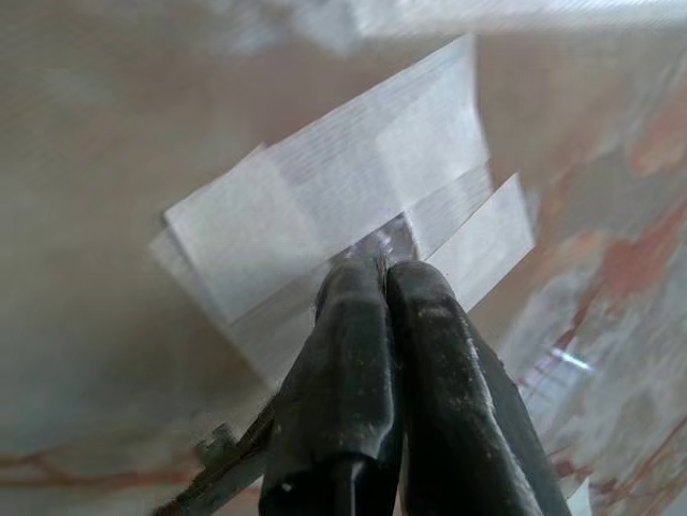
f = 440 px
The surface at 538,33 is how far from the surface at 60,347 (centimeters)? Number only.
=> 14.5
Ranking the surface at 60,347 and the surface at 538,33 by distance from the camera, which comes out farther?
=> surface at 538,33
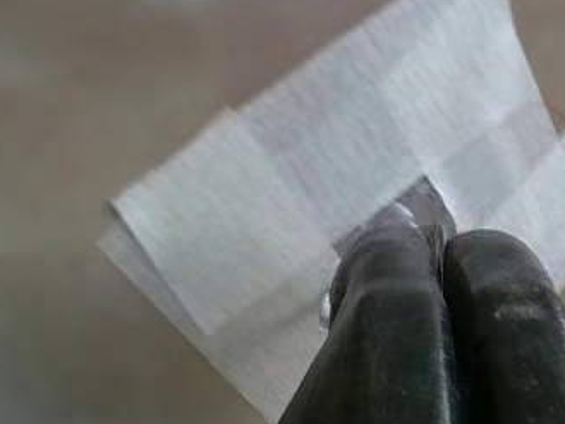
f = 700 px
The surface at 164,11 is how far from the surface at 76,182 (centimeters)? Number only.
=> 3.2
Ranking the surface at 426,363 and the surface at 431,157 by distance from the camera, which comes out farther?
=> surface at 431,157
